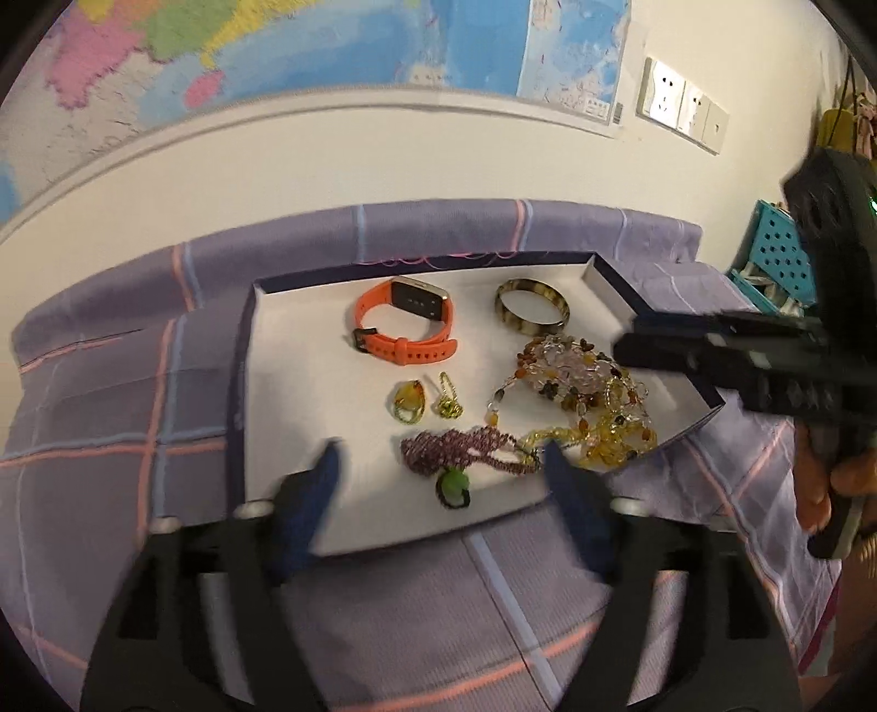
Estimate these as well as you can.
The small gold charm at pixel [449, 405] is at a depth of 18.9 centimetres.
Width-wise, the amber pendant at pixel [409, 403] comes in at 1.9 centimetres.
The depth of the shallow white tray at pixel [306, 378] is 19.4 centimetres.
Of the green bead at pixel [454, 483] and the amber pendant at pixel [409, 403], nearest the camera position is the green bead.
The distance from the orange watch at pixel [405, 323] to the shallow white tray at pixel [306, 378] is 7.9 centimetres.
